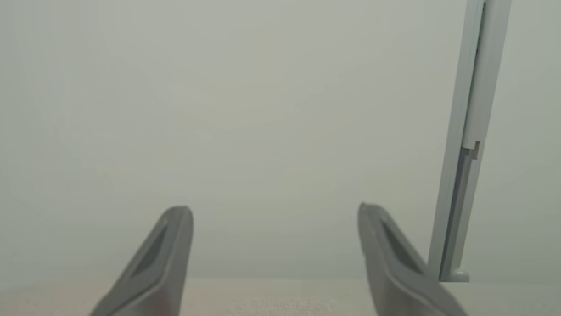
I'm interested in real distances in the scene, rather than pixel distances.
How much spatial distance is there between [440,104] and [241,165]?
1.196 ft

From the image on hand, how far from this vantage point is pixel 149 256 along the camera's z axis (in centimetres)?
8.6

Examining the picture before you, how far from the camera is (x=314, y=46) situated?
2.319 ft

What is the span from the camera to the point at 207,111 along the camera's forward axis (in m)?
0.721

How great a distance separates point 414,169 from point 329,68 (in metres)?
0.240

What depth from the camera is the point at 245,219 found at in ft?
2.515

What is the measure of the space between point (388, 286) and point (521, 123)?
793 mm

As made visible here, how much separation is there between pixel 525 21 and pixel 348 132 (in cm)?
34.8

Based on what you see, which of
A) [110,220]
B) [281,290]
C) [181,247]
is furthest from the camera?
[110,220]

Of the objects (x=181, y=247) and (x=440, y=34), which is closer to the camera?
(x=181, y=247)

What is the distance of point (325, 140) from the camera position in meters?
0.742

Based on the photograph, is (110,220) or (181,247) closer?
(181,247)

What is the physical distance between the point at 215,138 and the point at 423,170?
14.99 inches

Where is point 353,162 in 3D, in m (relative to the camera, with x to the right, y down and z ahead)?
(0.131, 0.009, 0.753)

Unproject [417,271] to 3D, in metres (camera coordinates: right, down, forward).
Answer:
(0.027, 0.023, 0.082)

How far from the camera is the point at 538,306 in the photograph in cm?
45.7

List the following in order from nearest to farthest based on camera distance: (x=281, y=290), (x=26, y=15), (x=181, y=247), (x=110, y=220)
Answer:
(x=181, y=247) → (x=281, y=290) → (x=26, y=15) → (x=110, y=220)

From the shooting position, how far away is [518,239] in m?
0.804

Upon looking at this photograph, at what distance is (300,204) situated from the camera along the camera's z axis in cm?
76.6

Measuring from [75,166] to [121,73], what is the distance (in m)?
0.183

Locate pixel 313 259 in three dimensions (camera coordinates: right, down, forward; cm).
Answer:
(6.3, 19.5, 79.2)

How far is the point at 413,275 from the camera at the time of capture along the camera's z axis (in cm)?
7.9
